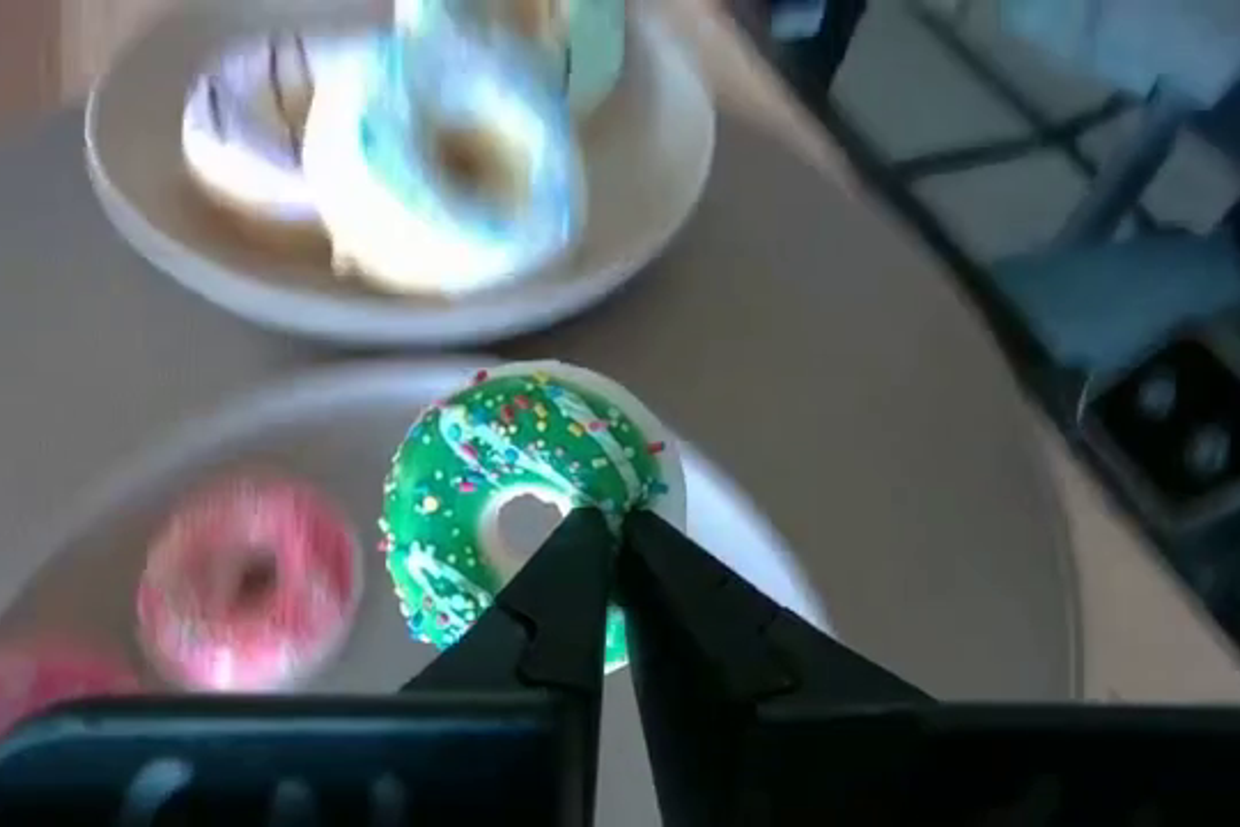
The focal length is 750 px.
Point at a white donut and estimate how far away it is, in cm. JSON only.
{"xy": [442, 152], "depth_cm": 20.6}
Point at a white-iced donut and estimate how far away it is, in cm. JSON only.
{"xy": [246, 106], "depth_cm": 23.5}
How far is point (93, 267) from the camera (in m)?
0.240
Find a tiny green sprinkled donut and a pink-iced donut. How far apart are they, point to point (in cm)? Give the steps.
Tiny green sprinkled donut: at (543, 433), depth ≈ 11.2 cm
Pink-iced donut: at (253, 575), depth ≈ 17.2 cm
Gap across the image ≈ 7.6 cm
Depth gap = 17.2 - 11.2 = 6.0 cm
Straight-line distance = √(gap across the image² + depth gap²) = √(7.6² + 6.0²) = 9.7 cm
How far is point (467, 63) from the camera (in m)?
0.216
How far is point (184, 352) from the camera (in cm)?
22.5
